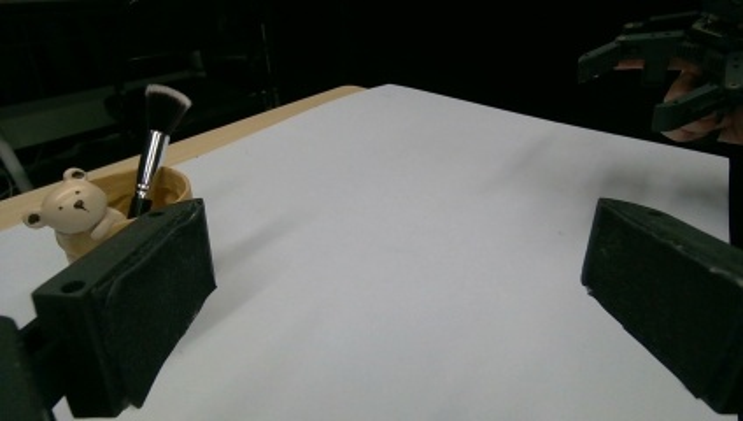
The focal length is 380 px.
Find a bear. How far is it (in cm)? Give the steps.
Pixel: (76, 213)
Opposite edges: (56, 234), (100, 190)
Size in the image = √((100 - 56)² + (234 - 190)²) = 62 px
True size ≈ 3.0 cm
Distance = focal length × true size / size in the image = 380 × 3.0 / 62 = 18.4 cm
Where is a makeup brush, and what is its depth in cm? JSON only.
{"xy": [165, 102], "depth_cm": 25.1}
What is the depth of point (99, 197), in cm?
19.7
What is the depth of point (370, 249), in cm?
30.8
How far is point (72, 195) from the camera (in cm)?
18.7
